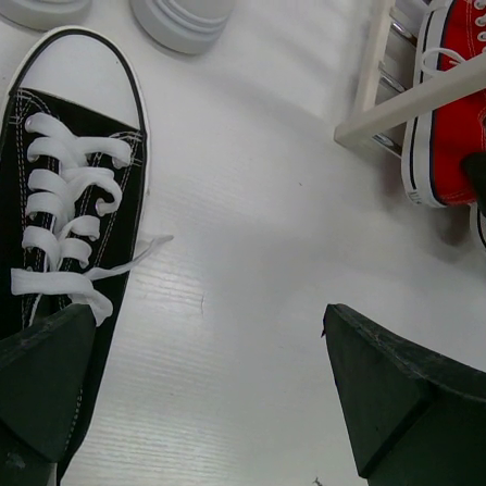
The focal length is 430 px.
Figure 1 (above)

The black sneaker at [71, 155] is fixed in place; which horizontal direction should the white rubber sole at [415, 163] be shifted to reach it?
left
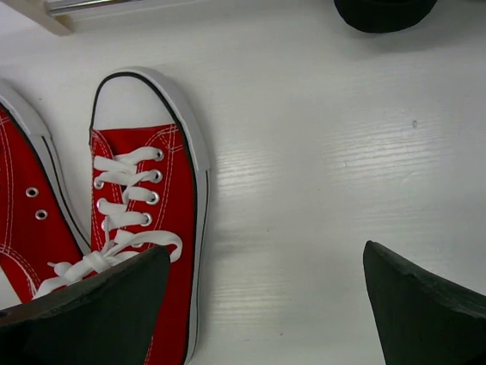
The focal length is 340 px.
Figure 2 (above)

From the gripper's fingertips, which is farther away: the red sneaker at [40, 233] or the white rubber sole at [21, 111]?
white rubber sole
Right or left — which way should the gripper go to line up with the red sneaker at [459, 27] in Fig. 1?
right
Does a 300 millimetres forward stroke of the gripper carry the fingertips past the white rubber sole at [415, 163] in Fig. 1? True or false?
true
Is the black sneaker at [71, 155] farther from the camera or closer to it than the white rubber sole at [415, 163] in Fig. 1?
closer
